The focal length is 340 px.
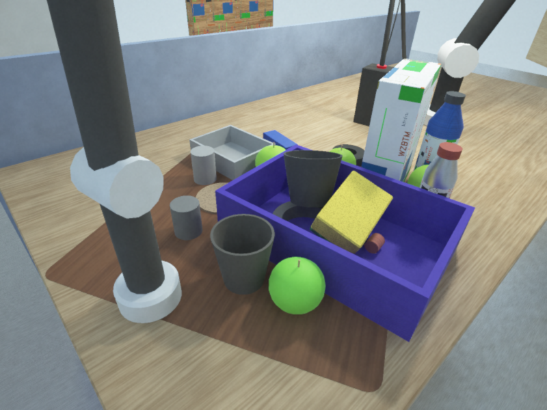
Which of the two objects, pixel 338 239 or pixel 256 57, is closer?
pixel 338 239

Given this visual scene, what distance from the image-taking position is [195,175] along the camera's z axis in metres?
0.628

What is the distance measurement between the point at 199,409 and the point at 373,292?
0.213 m

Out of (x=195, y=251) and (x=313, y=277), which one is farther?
(x=195, y=251)

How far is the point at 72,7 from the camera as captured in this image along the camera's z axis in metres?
0.226

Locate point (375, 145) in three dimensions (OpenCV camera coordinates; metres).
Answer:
(0.159, -0.093, 0.536)

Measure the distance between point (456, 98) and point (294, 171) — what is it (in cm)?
29.9

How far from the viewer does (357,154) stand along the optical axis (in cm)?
71.0

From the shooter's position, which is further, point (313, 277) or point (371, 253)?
point (371, 253)

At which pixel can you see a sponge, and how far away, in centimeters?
(351,213), 46.0 centimeters

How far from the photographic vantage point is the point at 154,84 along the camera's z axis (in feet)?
2.666

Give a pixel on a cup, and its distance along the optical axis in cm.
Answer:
[311,176], 49.4 cm

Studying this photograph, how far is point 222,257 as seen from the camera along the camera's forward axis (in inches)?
15.24

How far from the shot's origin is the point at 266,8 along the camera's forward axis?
5.514ft

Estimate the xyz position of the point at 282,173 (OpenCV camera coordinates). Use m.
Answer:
(0.016, -0.055, 0.599)

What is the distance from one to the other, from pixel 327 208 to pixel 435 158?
7.02 inches

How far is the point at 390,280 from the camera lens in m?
0.358

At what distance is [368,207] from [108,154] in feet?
1.084

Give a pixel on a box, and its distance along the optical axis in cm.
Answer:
[399, 117], 49.6 cm

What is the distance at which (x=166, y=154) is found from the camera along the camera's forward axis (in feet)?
2.400
